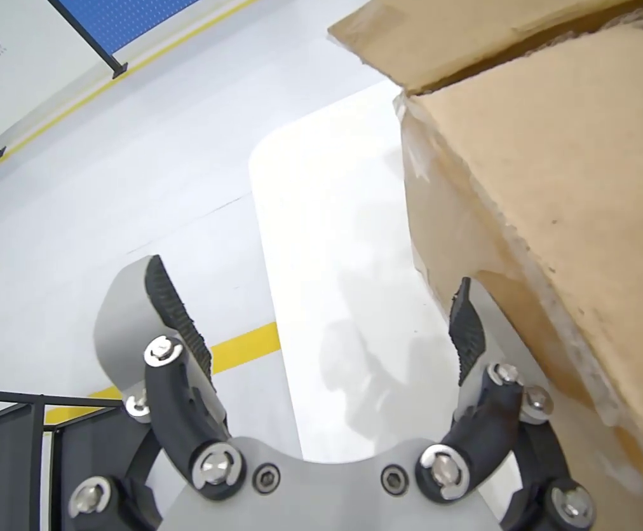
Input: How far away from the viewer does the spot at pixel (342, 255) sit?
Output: 27.8 centimetres.
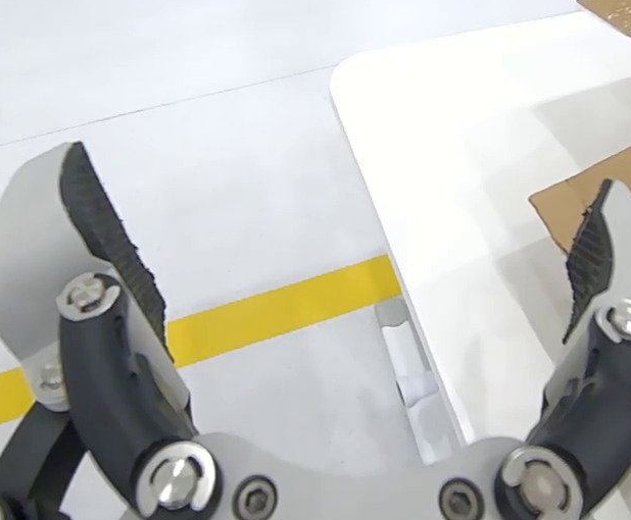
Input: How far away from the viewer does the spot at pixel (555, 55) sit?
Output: 45.2 centimetres.
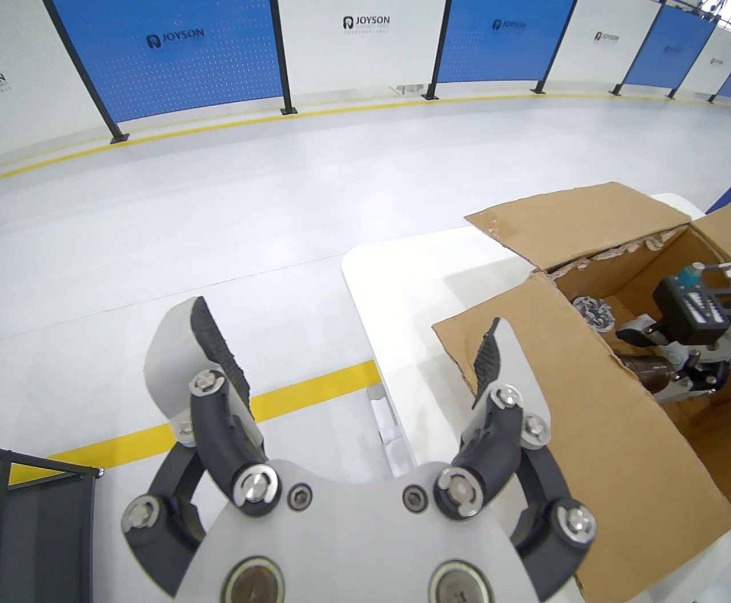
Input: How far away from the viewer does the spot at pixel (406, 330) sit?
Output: 39.7 centimetres.
